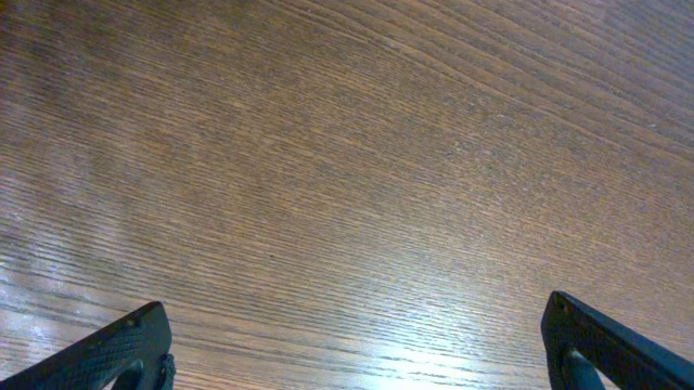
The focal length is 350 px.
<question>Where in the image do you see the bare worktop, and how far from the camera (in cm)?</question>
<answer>(358, 163), 17.0 centimeters</answer>
